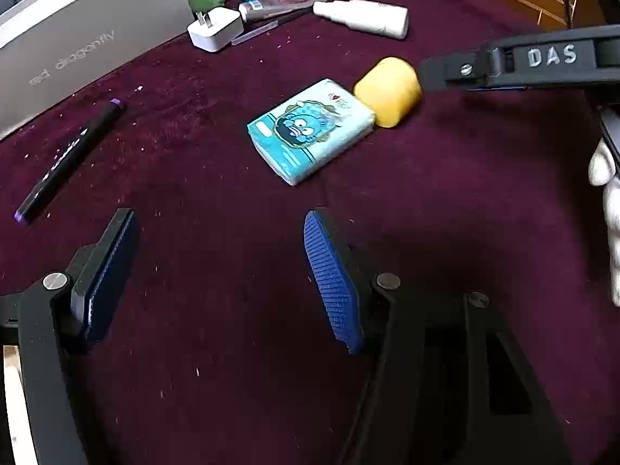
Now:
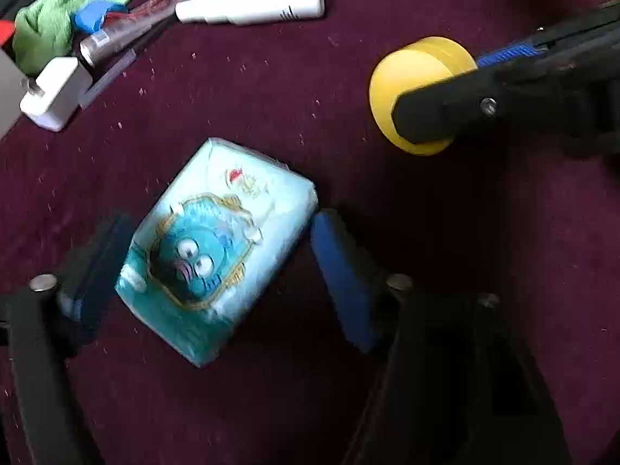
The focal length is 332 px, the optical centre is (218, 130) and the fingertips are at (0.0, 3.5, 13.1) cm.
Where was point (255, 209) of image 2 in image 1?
[342, 113]
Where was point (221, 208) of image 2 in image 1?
[323, 109]
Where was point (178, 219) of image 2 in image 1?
[299, 108]
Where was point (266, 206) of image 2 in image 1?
[347, 113]
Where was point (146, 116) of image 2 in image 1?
[279, 61]
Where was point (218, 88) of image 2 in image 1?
[329, 60]
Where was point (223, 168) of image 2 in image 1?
[330, 93]
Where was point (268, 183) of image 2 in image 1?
[352, 105]
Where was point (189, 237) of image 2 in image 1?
[302, 118]
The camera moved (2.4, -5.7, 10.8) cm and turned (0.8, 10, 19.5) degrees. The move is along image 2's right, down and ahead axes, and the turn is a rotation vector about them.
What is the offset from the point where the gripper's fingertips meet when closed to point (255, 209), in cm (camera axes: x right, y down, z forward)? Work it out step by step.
Match in image 1: (342, 113)
Lens distortion: small
Without the rotation = (342, 113) rotated by (-0.8, -10, -19.5) degrees = (269, 89)
Shift in y = 89 − 209 = -120 px
Pixels from centre = 89 − 130 = -41 px
Depth = (focal length × move down − pixels from centre × move ahead) ÷ shift = (332 × (-5.7) − (-41) × 10.8) ÷ (-120) = (-1892.4 − (-442.8)) ÷ (-120) = -1449.6 ÷ (-120) = 12.1 cm
Right of the camera = (x − centre x) × depth ÷ focal length = (255 − 218) × 12.1 ÷ 332 = 1.3 cm
Down from the camera = (y − centre y) × depth ÷ focal length = (209 − 130) × 12.1 ÷ 332 = 2.9 cm
Offset = (right, down, depth) − fingertips = (1.3, 2.9, 12.1) − (0.0, 3.5, 13.1) = (1.3, -0.6, -1.0) cm
Between the fingers? yes
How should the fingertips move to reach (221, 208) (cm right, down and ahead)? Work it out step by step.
Match in image 1: (323, 109)
Lens distortion: small
Without the rotation = (323, 109) rotated by (-0.8, -10, -19.5) degrees = (251, 91)
Shift in y = 91 − 208 = -117 px
Pixels from centre = 91 − 130 = -39 px
Depth = (focal length × move down − pixels from centre × move ahead) ÷ shift = (332 × (-5.7) − (-39) × 10.8) ÷ (-117) = (-1892.4 − (-421.2)) ÷ (-117) = -1471.2 ÷ (-117) = 12.6 cm
Right of the camera = (x − centre x) × depth ÷ focal length = (221 − 218) × 12.6 ÷ 332 = 0.1 cm
Down from the camera = (y − centre y) × depth ÷ focal length = (208 − 130) × 12.6 ÷ 332 = 3.0 cm
Offset = (right, down, depth) − fingertips = (0.1, 3.0, 12.6) − (0.0, 3.5, 13.1) = (0.1, -0.5, -0.5) cm
Between the fingers? yes
